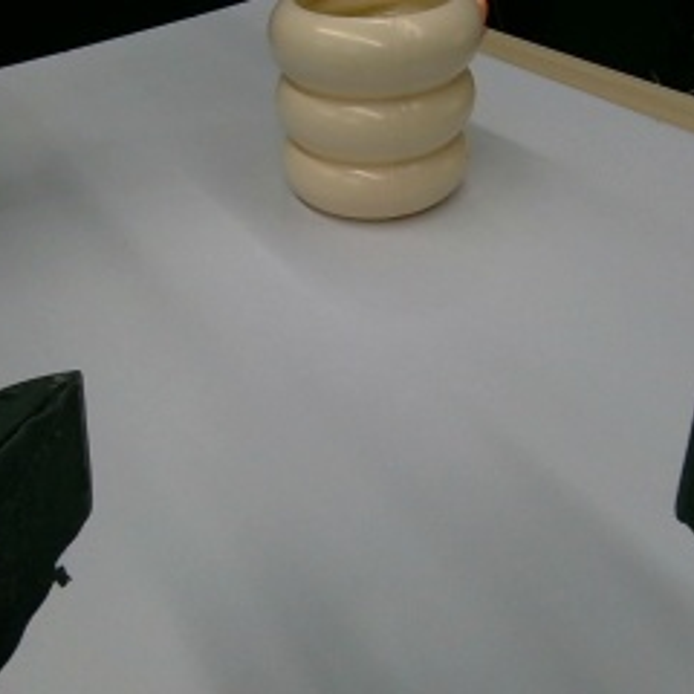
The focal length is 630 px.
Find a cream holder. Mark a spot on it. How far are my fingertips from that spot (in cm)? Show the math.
Where the fingertips would meet: at (370, 383), depth: about 11.2 cm
Cream holder: at (374, 56), depth: about 27.2 cm
Forward = object depth - fingertip depth = 27.2 - 11.2 = 16.0 cm
Right of the fingertips: about 1.5 cm
Down from the fingertips: about -13.2 cm
Total distance = sqrt(forward^2 + right^2 + down^2) = sqrt(16.0^2 + 1.5^2 + (-13.2)^2) = 20.8 cm
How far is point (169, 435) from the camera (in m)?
0.237
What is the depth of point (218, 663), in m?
0.178
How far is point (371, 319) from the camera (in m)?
0.278
